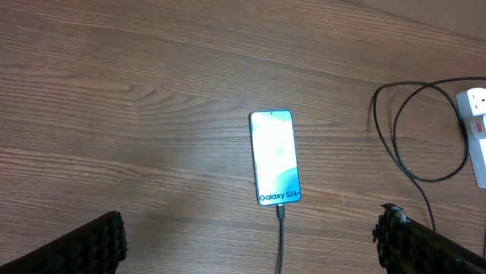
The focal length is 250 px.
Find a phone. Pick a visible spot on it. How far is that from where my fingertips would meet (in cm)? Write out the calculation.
Where the fingertips would meet: at (241, 225), depth ≈ 9.5 cm
Phone: at (270, 122), depth ≈ 42.1 cm
Ahead = object depth − fingertip depth = 42.1 − 9.5 = 32.6 cm
Right of the fingertips ≈ 4.7 cm
Down from the fingertips ≈ -6.0 cm
Total distance = √(ahead² + right² + down²) = √(32.6² + 4.7² + (-6.0)²) = 33.5 cm
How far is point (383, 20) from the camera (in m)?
0.510
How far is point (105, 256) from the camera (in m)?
0.086
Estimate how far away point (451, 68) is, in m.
0.533
